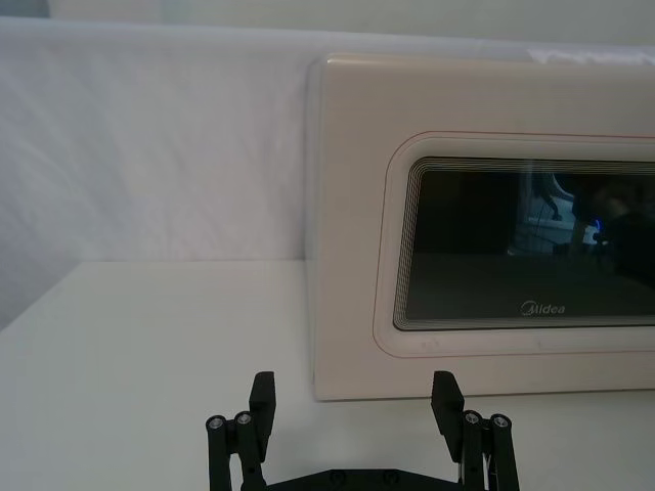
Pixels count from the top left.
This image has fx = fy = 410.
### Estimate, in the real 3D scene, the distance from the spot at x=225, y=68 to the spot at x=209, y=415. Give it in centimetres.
37.1

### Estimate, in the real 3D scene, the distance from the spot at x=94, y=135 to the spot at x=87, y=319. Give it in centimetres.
21.9

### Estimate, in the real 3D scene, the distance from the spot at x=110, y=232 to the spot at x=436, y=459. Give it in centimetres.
47.3

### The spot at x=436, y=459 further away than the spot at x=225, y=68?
no

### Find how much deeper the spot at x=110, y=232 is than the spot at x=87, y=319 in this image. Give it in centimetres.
11.4

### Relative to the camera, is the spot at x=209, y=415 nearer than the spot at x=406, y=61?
no

